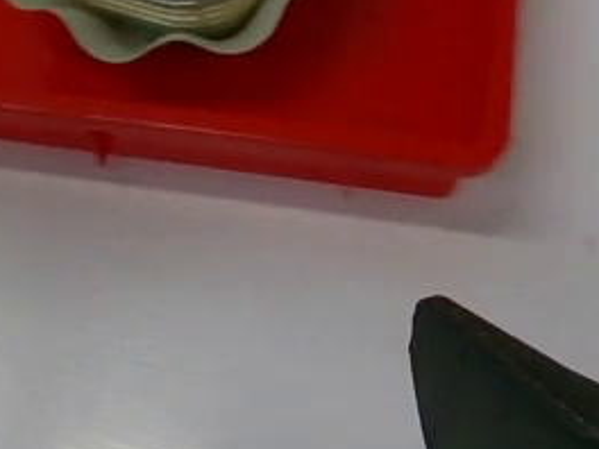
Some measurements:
Between pixel (559, 46) and pixel (189, 46), what's the distance in metres? Digits only. 0.226
is the camera less than 0.69m away from pixel (234, 314)
True or false? true
What's the straight distance from pixel (198, 87) over to pixel (246, 221) in metres? Digits only. 0.094
Find the depth of pixel (246, 221). Report lengths in metres. Digits only. 0.514
